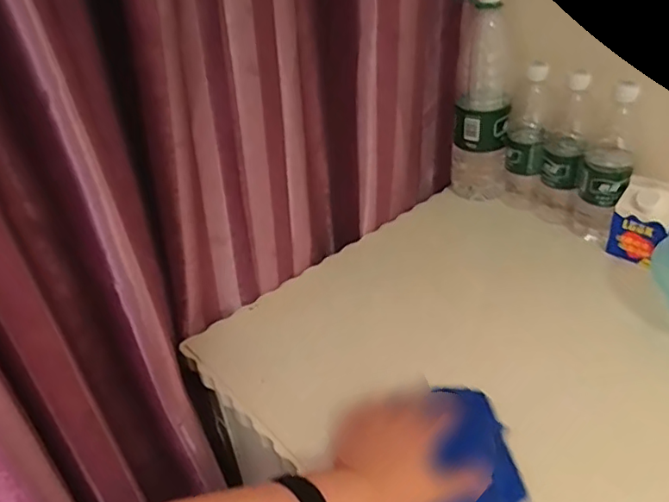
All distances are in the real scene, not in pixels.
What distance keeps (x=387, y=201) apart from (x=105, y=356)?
465 millimetres

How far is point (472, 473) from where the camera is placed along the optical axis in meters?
0.510

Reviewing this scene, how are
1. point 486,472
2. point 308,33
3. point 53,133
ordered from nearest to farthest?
point 53,133 → point 486,472 → point 308,33

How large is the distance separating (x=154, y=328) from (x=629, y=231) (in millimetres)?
617

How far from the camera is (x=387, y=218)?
905 millimetres

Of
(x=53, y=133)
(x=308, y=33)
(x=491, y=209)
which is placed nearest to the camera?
(x=53, y=133)

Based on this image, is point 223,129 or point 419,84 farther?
point 419,84

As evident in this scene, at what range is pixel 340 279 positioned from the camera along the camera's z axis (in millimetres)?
770

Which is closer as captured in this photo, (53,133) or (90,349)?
(53,133)

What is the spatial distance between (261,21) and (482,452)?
49.3cm

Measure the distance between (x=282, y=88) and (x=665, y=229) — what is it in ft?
1.691

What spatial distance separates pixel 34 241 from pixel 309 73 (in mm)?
403

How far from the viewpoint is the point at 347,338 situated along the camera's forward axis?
69.5 cm

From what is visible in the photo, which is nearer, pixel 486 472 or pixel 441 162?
pixel 486 472

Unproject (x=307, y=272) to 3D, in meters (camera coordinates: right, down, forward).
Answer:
(-0.039, 0.031, 0.805)

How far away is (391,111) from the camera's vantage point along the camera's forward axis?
2.614 feet

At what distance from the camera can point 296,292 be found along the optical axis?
0.761m

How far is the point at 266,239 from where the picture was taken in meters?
0.754

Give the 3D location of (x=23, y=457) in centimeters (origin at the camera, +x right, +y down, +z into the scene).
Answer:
(-26.4, 17.5, 47.9)

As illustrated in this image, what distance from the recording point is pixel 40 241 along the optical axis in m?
0.510

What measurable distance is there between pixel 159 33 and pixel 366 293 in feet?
1.314

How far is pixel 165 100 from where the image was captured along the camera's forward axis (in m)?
0.543

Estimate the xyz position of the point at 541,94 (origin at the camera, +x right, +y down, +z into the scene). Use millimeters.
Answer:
(302, -228, 821)
